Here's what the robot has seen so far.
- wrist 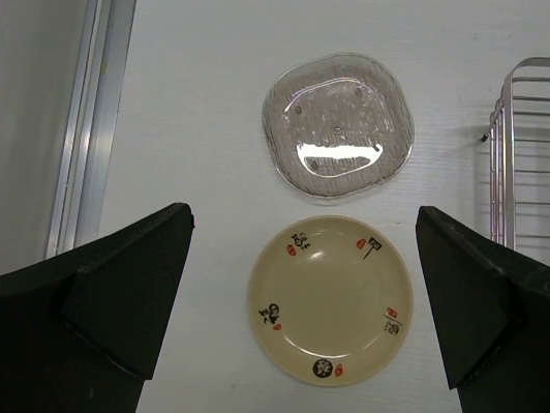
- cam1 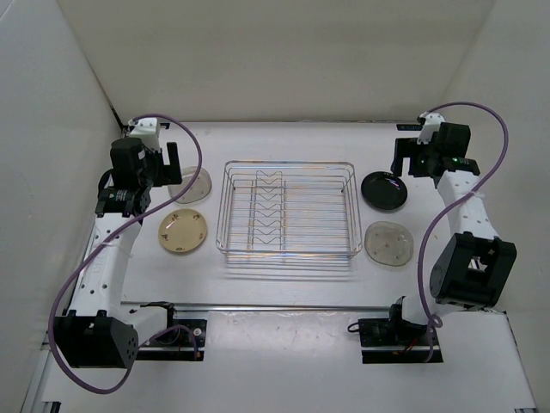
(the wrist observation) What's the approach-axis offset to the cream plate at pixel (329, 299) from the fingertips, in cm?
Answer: approximately 6.5 centimeters
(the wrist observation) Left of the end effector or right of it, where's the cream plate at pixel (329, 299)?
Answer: right
